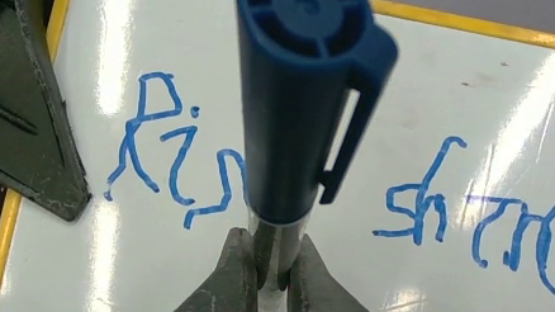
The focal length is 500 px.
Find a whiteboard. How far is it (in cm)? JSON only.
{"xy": [510, 199], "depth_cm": 19.7}
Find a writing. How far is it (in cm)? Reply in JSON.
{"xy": [427, 202], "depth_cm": 19.7}
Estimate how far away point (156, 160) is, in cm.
19.8
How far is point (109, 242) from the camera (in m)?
0.20
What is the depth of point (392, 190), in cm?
19.8
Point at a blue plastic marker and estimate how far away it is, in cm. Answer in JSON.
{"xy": [312, 45], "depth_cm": 4.8}
